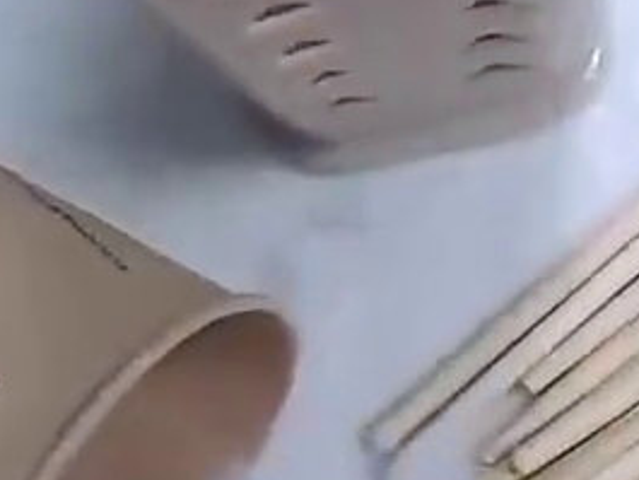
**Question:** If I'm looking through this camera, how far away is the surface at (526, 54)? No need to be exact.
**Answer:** 19 centimeters

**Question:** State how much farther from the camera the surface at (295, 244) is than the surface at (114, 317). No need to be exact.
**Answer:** 6 centimeters

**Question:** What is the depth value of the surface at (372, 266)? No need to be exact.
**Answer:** 23 centimeters

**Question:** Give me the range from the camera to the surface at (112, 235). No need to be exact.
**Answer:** 19 centimeters

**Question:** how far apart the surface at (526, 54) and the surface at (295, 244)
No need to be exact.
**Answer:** 7 centimeters

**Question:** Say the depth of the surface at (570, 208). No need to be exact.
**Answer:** 22 centimeters

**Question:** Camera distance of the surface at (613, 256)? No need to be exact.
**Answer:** 21 centimeters

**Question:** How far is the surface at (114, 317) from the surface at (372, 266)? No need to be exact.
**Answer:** 7 centimeters

